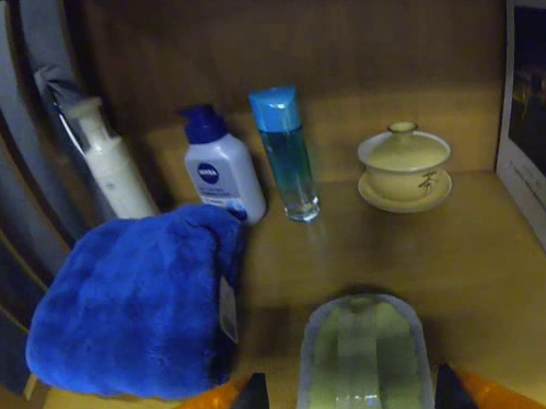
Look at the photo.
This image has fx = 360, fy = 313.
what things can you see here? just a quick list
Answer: blue towel, white pump bottles, teal bottle, lidded cup on a saucer
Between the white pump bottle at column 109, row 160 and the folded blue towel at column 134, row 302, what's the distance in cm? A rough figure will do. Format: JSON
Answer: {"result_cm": 18}
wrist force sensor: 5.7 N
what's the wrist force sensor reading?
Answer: the wrist force sensor reads 5.7 N.
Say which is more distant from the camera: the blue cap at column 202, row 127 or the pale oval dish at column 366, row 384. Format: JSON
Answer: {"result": "blue cap"}
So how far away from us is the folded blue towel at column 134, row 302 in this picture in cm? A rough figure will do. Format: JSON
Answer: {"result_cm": 22}
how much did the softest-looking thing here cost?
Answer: i can't tell its price from a photo.
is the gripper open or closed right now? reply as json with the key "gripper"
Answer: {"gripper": "open"}
